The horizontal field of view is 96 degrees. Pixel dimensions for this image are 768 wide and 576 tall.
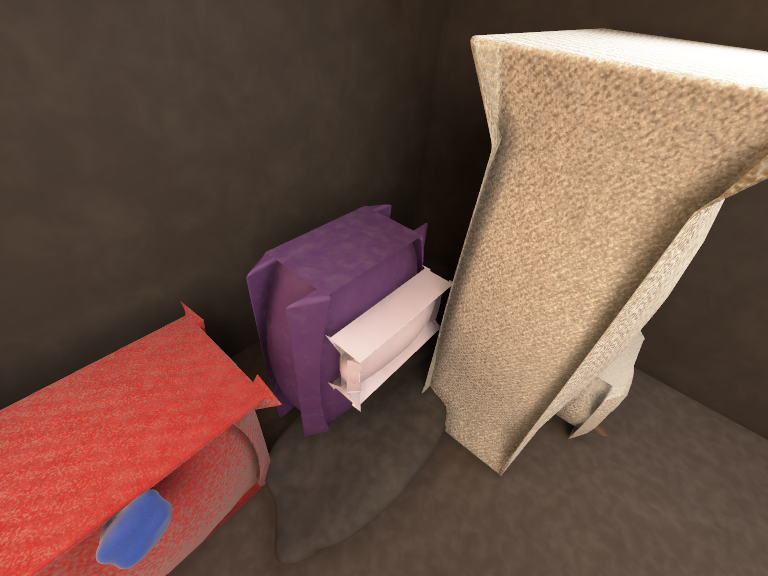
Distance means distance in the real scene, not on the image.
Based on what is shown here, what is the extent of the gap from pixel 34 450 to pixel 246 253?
0.86m

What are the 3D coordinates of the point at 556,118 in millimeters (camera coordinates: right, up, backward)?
(344, 338, -695)

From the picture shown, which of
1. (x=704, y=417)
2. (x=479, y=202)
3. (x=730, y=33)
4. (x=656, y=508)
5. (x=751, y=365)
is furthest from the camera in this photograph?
(x=704, y=417)

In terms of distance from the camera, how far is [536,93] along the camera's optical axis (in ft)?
2.26

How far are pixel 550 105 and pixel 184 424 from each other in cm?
101.6

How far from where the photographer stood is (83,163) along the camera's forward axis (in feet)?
2.91

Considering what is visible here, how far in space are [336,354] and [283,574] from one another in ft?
2.30

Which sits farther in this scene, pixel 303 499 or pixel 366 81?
pixel 366 81

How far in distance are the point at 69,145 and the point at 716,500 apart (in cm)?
239.9

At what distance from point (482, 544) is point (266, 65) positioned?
1.72 m

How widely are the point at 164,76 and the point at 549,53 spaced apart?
0.94m

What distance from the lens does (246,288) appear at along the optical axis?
4.946 ft

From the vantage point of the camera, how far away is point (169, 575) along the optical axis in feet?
3.44

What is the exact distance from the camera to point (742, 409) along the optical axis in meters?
1.56

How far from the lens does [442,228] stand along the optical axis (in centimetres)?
219.7

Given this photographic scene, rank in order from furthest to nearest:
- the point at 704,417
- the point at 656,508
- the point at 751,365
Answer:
the point at 704,417
the point at 751,365
the point at 656,508

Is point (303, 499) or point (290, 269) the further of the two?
point (303, 499)

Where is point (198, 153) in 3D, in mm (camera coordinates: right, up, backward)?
(-577, 419, -1086)

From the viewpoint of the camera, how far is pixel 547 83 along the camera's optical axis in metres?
0.66

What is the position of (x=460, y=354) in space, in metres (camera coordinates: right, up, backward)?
(0.263, -0.228, -1.197)

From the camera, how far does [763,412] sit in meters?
1.51

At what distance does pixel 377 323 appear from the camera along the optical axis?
1.00 meters
